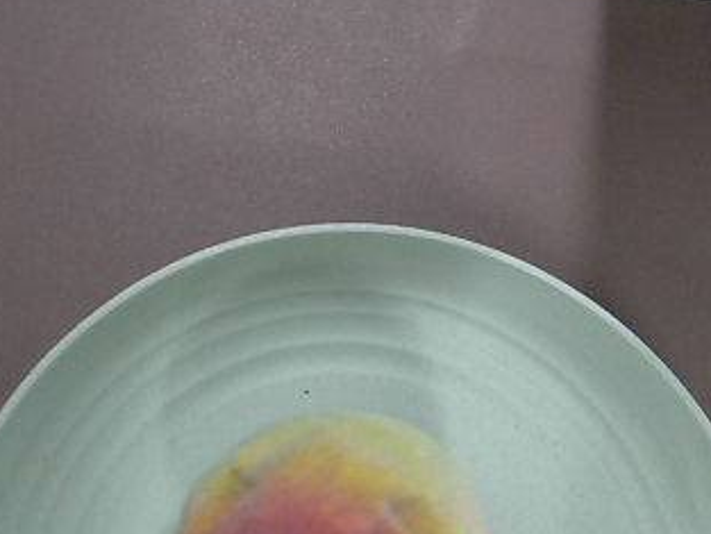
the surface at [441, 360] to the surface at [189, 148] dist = 10 cm
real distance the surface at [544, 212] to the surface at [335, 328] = 8 cm
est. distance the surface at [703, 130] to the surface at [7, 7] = 23 cm
